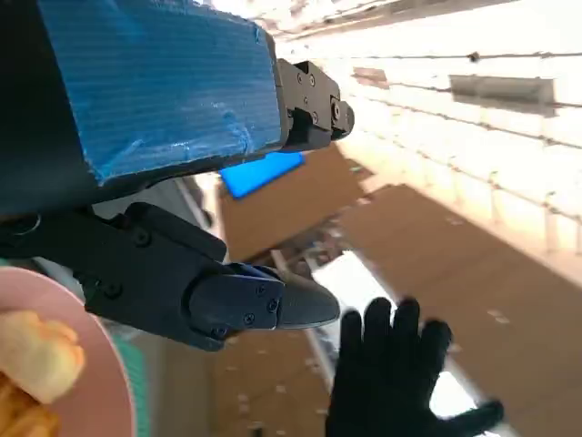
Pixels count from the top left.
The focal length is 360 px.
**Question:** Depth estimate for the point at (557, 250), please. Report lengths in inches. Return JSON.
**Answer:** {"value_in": 111.4}

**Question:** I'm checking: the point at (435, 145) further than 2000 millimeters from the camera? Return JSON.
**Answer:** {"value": true}

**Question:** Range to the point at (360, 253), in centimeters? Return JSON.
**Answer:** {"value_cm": 311.9}

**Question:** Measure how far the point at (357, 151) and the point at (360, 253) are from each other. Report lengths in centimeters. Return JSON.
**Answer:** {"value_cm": 246.6}

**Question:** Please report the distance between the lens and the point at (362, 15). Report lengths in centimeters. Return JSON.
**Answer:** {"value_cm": 409.1}

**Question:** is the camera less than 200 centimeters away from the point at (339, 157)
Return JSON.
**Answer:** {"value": false}

